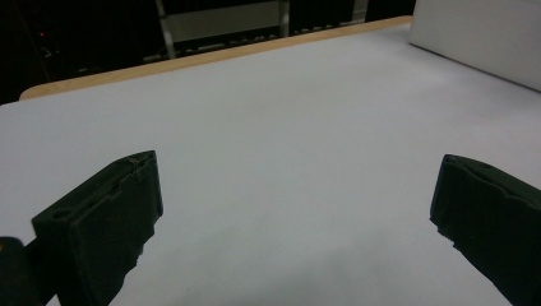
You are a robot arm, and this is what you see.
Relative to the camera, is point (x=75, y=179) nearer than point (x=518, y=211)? Nope
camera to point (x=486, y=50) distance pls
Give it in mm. About 357 mm
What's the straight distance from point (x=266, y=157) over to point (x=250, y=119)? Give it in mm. About 63 mm
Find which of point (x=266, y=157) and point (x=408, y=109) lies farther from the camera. Point (x=408, y=109)
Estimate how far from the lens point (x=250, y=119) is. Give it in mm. About 290 mm
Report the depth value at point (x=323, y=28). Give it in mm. About 2492 mm
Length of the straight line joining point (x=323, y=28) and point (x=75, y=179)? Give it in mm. About 2623 mm
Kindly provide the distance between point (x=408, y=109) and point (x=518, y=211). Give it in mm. About 263 mm
